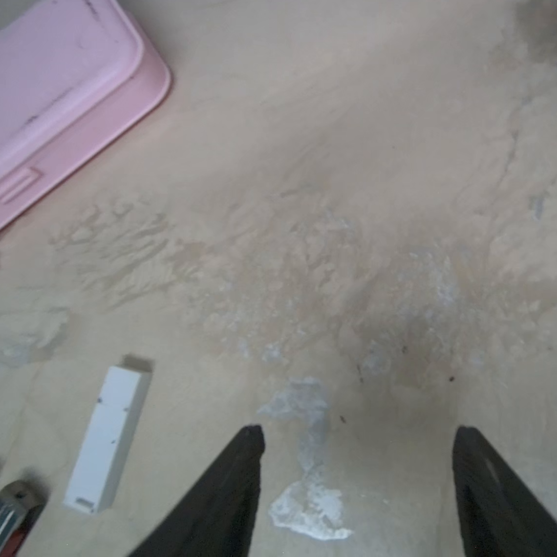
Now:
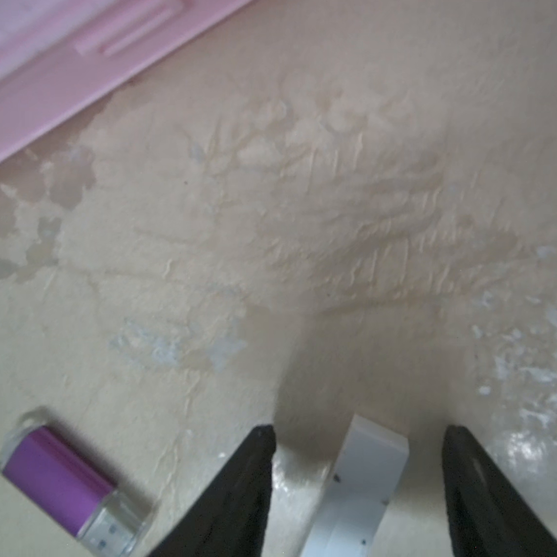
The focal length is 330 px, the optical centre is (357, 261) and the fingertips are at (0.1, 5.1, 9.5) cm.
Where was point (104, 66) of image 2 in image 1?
[4, 208]
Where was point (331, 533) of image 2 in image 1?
[93, 438]
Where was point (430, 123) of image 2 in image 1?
[161, 200]
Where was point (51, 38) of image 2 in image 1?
out of view
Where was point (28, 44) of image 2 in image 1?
out of view
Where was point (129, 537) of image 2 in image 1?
out of view
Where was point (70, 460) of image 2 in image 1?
out of view
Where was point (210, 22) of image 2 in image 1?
[58, 180]
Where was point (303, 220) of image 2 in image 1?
[100, 261]
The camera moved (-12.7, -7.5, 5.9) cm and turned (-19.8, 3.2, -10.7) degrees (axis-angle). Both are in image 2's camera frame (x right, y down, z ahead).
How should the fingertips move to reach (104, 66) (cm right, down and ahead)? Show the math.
Match in image 1: (4, 208)
Lens distortion: small
Corrected for the turn = (4, 208) rotated by (19.8, -3.2, 10.7) degrees = (-76, -19)
Parallax in x = -76 - 104 = -180 px
Pixels from centre = -76 - 357 = -433 px
Depth = (focal length * move right - pixels from centre * move ahead) / parallax = (330 * (-12.7) - (-433) * 5.9) / (-180) = (-4191 - (-2554.7)) / (-180) = -1636.3 / (-180) = 9.1 cm
Right of the camera: about -7.0 cm
Down from the camera: about -5.0 cm
Offset = (right, down, depth) - fingertips = (-7.0, -5.0, 9.1) - (0.1, 5.1, 9.5) = (-7.1, -10.1, -0.4) cm
Would the fingertips close on that exact spot? no
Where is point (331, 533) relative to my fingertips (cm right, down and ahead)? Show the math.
Match in image 1: (93, 438)
Lens distortion: small
Corrected for the turn = (93, 438) rotated by (19.8, -3.2, 10.7) degrees = (70, 266)
Parallax in y = 266 - 533 = -267 px
Pixels from centre = 266 - 261 = 5 px
Depth = (focal length * move down - pixels from centre * move ahead) / parallax = (330 * (-7.5) - 5 * 5.9) / (-267) = (-2475 - 29.5) / (-267) = -2504.5 / (-267) = 9.4 cm
Right of the camera: about -0.8 cm
Down from the camera: about 7.2 cm
Offset = (right, down, depth) - fingertips = (-0.8, 7.2, 9.4) - (0.1, 5.1, 9.5) = (-0.9, 2.1, -0.1) cm
Would the fingertips close on that exact spot? no
